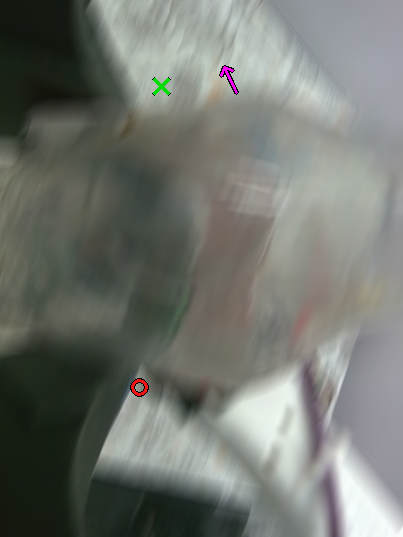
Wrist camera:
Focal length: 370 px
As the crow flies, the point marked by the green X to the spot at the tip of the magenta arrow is 0.12 m.
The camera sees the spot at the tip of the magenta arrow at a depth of 0.54 m.
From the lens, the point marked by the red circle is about 0.49 m away.
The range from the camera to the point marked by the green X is 0.48 m.
